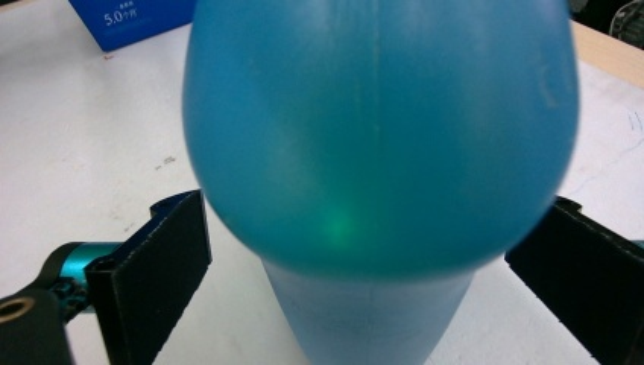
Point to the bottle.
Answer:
(380,137)

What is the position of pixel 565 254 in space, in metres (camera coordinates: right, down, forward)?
(0.057, 0.017, 0.076)

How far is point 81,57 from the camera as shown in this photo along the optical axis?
1.178 feet

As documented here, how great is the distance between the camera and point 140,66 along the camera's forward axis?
1.106 feet

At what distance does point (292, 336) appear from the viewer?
0.563ft

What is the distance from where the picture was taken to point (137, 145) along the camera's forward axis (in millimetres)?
267

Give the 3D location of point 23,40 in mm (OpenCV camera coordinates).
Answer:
(-356, -169, 393)

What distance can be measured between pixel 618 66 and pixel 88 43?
20.90 inches

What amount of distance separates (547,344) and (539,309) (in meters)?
0.017

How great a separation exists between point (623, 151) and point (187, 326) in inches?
11.90

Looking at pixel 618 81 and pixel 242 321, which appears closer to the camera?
pixel 242 321

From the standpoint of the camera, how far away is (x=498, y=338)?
165 millimetres

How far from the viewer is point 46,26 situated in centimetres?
41.0

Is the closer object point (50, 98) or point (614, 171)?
point (614, 171)

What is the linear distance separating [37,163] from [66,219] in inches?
2.96

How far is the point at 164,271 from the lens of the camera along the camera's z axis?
0.244 ft

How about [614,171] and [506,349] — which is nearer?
[506,349]

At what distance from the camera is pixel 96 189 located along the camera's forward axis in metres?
0.243
